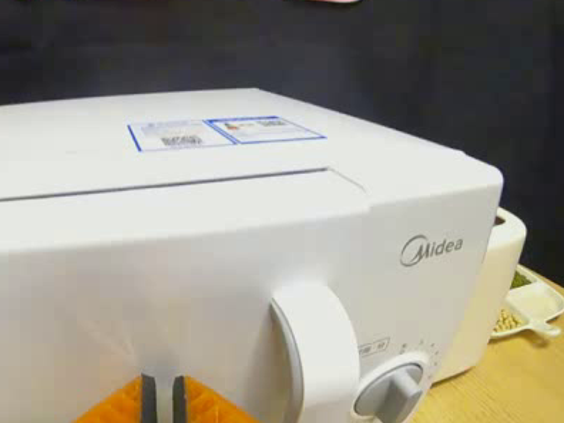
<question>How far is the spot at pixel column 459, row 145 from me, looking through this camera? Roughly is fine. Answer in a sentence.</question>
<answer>That's 818 mm.</answer>
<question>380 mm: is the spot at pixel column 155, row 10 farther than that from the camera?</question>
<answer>Yes</answer>
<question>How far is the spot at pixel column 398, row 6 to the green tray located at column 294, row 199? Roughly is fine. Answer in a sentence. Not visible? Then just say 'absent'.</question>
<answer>absent</answer>
